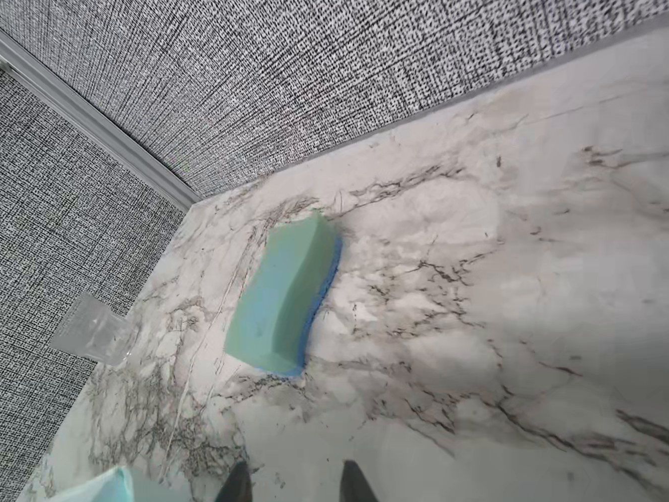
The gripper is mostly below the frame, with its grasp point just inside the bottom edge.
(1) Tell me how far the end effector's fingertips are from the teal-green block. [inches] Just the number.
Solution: 5.6
